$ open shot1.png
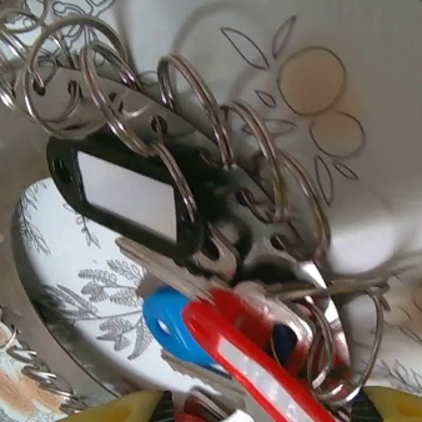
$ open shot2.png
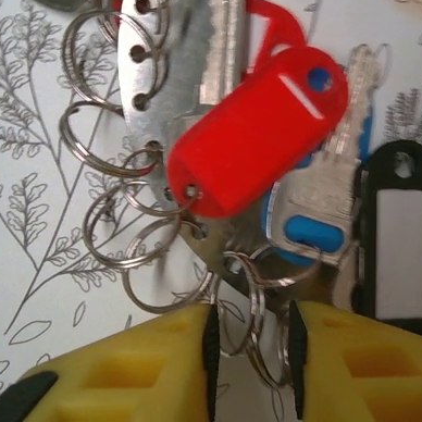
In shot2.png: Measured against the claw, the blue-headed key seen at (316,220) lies right.
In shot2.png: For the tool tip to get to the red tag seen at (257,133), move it 0.001 m right, 0.036 m up and 0.021 m forward.
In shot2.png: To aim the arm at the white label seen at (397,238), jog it 0.034 m right and 0.013 m up.
